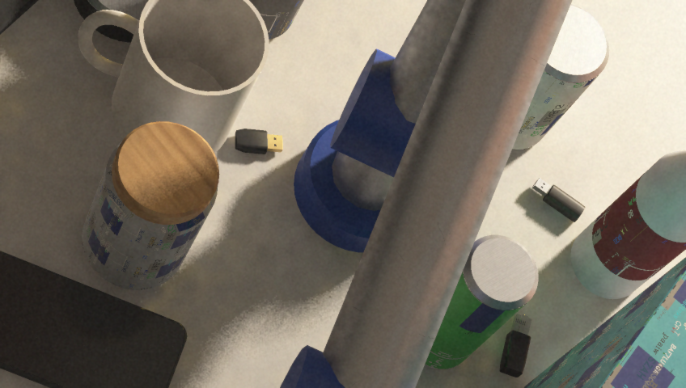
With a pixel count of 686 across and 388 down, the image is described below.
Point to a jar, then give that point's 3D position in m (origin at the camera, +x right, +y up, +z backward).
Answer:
[150, 205], at (-0.121, -0.007, -1.062)

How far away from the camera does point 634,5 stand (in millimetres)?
1403

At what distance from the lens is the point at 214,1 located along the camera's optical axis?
117.9cm

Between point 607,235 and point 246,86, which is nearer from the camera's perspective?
point 246,86

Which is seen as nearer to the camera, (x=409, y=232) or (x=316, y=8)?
(x=409, y=232)

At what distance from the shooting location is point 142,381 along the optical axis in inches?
44.98

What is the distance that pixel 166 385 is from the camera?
114.6 centimetres

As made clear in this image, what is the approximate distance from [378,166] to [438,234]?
209mm

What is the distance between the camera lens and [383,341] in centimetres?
93.8

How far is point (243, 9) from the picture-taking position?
1169 mm

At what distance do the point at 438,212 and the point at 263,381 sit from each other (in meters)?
0.288

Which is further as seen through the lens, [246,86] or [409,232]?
[246,86]

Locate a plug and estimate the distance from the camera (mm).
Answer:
(559, 200), 1291 mm

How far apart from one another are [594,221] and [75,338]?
39.5 centimetres

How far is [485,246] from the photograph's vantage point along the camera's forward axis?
111.4cm

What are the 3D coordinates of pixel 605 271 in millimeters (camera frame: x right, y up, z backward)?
(194, -57, -1249)

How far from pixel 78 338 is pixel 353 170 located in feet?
0.728

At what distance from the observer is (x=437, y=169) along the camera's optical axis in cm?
93.9

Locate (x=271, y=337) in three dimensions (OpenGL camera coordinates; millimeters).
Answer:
(-50, -101, -1191)
